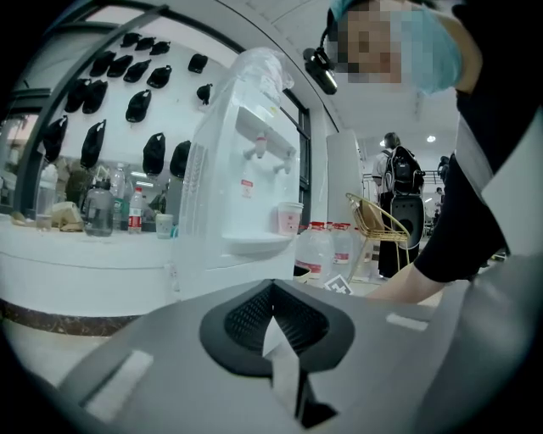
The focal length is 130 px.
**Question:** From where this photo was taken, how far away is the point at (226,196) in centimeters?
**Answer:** The camera is 25.5 cm from the point at (226,196).

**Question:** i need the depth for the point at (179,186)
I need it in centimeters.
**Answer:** 70.5 cm from the camera.

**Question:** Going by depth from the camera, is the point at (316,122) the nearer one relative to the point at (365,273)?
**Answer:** no

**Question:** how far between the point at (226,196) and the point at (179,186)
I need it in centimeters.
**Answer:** ~68.6 cm

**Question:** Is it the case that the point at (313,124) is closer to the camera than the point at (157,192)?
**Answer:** no

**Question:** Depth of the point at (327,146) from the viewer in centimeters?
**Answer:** 164.7 cm from the camera.

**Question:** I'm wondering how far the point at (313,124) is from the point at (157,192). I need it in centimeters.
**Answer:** About 233.4 cm, straight-line.

